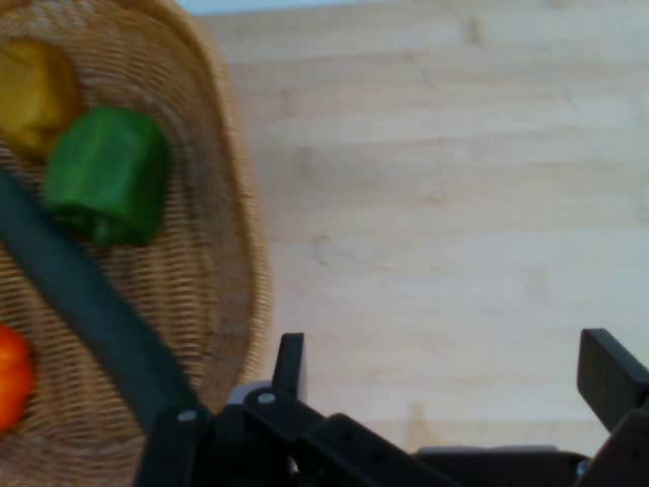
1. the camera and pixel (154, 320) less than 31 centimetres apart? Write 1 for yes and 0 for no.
0
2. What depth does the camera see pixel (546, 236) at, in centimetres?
Around 40.1 centimetres.
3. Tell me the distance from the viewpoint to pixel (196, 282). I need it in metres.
It's roughly 0.415 metres from the lens.
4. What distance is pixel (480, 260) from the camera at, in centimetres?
The depth is 40.1 centimetres.
